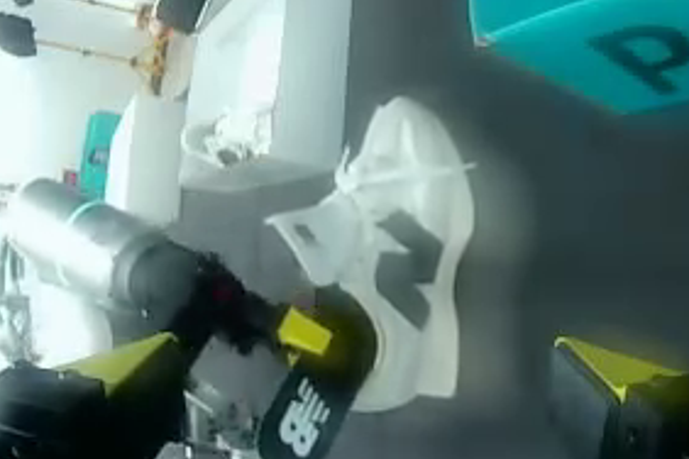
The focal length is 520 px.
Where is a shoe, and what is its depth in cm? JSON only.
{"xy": [384, 238], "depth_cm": 42.2}
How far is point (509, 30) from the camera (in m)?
0.237
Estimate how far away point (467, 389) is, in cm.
41.6
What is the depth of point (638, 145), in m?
0.330
